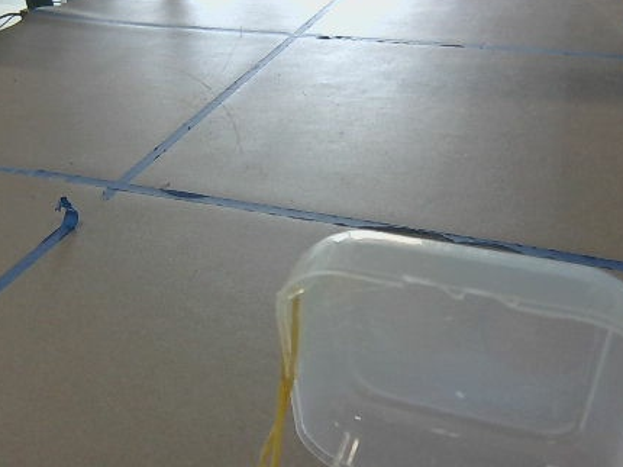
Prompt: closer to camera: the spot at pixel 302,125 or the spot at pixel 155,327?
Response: the spot at pixel 155,327

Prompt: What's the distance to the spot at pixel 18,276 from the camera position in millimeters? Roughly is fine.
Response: approximately 418 millimeters

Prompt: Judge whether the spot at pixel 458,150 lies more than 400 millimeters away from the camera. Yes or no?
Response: yes

